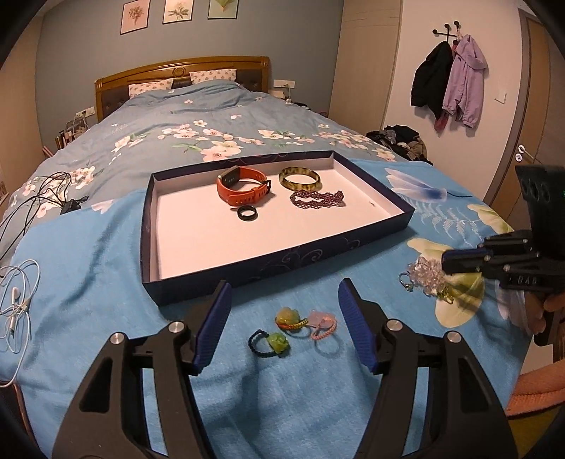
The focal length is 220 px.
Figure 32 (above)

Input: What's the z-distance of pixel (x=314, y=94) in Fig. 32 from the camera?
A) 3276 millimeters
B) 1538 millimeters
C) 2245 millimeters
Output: C) 2245 millimeters
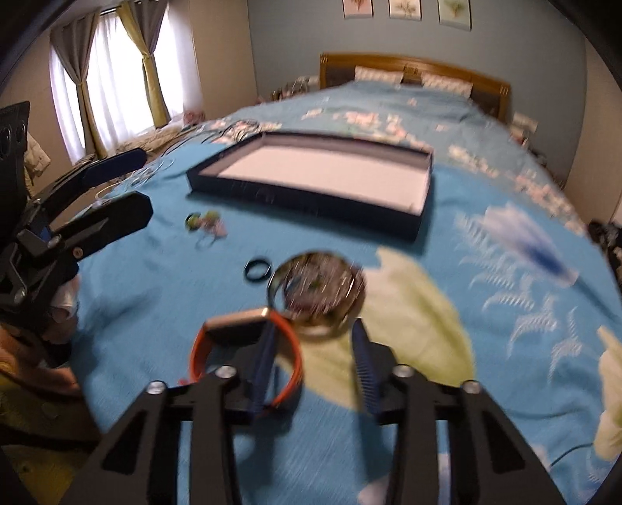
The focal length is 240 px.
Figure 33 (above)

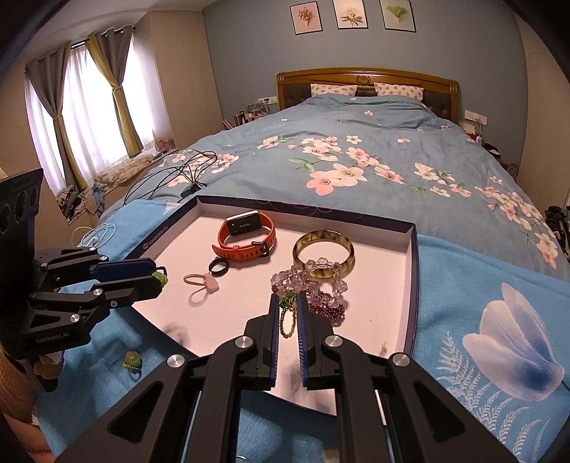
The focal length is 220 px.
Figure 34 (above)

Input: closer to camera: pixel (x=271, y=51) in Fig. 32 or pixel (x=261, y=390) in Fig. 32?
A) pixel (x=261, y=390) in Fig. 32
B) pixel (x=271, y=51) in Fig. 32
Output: A) pixel (x=261, y=390) in Fig. 32
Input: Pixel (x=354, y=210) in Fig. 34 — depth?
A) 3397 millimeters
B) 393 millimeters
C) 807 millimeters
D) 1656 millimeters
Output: B) 393 millimeters
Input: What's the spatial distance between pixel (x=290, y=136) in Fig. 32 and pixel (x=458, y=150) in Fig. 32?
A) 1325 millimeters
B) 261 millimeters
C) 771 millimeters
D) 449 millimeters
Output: A) 1325 millimeters
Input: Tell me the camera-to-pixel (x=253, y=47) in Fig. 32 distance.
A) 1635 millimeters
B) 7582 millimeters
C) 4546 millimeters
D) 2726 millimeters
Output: A) 1635 millimeters
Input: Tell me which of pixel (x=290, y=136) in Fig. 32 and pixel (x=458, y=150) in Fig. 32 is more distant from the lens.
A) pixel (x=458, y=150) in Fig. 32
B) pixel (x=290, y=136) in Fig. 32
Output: A) pixel (x=458, y=150) in Fig. 32
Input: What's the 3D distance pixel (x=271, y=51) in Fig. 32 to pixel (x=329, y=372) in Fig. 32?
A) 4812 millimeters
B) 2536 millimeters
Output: B) 2536 millimeters
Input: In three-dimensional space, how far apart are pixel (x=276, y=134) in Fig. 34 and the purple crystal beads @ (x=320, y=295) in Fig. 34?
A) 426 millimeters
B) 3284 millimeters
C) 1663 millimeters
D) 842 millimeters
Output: D) 842 millimeters
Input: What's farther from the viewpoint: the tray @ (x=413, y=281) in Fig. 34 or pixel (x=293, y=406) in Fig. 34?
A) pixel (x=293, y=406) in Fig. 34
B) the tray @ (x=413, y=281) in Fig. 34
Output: B) the tray @ (x=413, y=281) in Fig. 34
